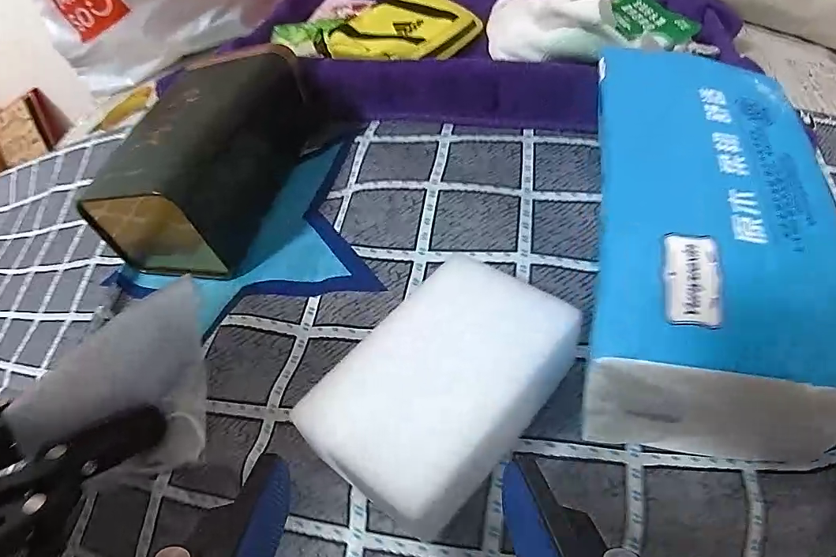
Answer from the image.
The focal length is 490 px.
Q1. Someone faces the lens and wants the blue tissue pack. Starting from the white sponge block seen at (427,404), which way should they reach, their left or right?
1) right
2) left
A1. 2

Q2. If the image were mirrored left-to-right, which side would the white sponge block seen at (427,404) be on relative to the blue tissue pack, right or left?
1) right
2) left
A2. 1

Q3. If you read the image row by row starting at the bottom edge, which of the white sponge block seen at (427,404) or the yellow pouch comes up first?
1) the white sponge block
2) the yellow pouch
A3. 1

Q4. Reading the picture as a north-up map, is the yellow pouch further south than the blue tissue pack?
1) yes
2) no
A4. 2

